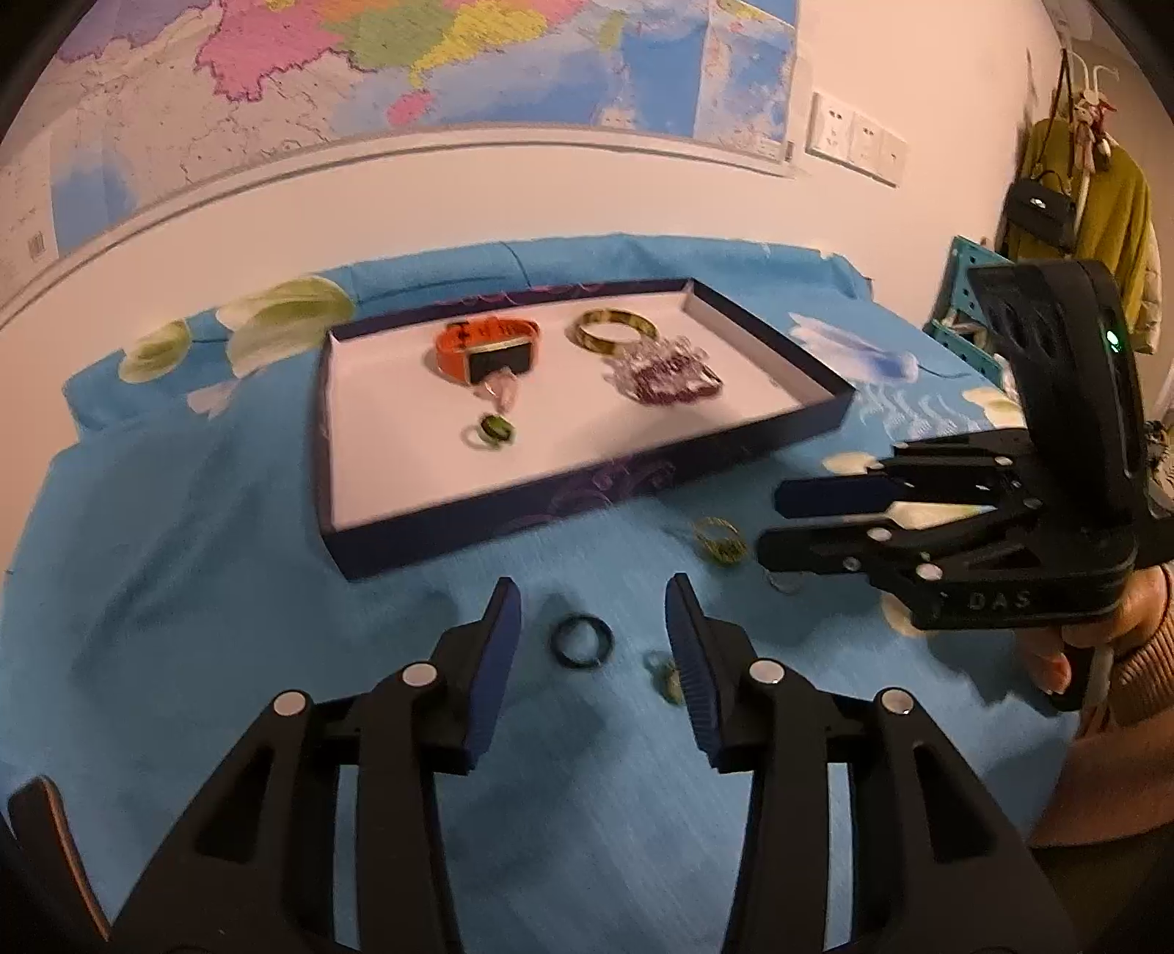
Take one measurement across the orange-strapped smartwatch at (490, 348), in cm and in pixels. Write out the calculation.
Actual size ≈ 6.2 cm
Edges: (436, 357), (538, 342)
Size in the image = sqrt((538 - 436)^2 + (357 - 342)^2) = 103 px
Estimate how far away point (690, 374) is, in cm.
27.6
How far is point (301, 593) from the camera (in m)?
0.151
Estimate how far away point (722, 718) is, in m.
0.065
